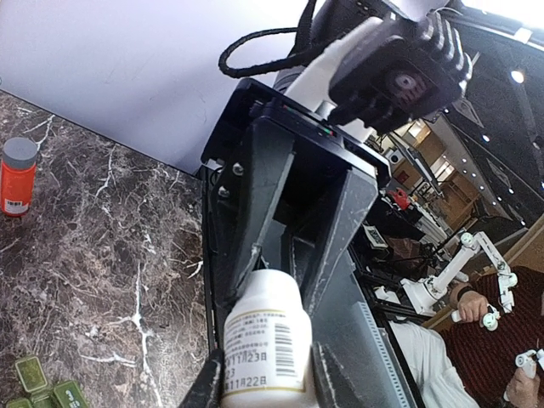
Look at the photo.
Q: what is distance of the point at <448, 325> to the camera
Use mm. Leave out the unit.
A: 933
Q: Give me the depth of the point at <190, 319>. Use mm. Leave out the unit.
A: 411
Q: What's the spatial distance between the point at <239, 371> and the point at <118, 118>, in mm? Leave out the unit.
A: 727
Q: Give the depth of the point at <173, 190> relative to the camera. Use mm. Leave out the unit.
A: 624
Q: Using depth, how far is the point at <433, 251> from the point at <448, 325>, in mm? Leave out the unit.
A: 3087
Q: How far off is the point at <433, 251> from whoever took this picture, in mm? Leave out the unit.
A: 3563
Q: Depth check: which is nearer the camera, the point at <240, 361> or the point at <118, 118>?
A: point at <240, 361>
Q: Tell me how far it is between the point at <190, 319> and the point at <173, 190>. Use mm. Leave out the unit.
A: 309
